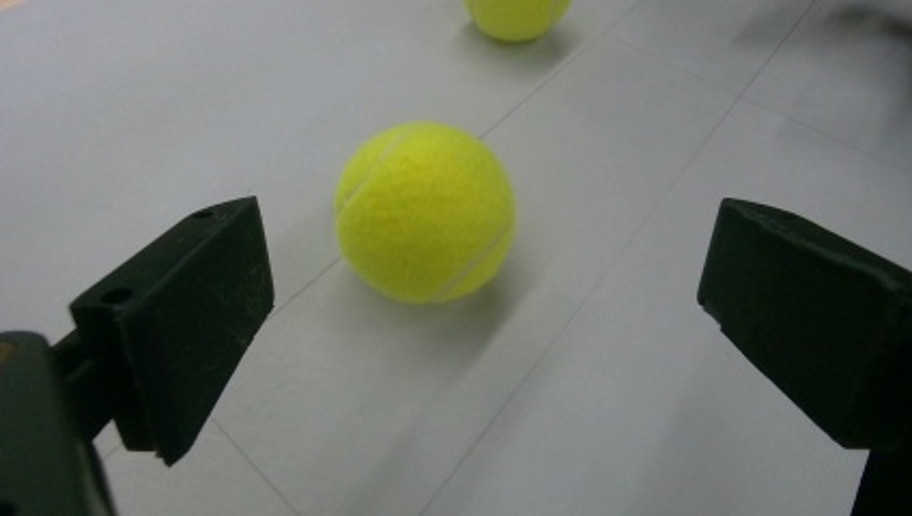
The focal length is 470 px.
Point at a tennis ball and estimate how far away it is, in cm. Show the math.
Location: (426, 209)
Edge pixels: (424, 123), (424, 302)
Size in the image = 302 - 123 = 179 px
Actual size ~ 6.0 cm
Depth = focal length * actual size / size in the image = 470 * 6.0 / 179 = 15.8 cm
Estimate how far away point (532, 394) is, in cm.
17.0
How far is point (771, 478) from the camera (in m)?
0.157
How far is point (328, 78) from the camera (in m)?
0.267
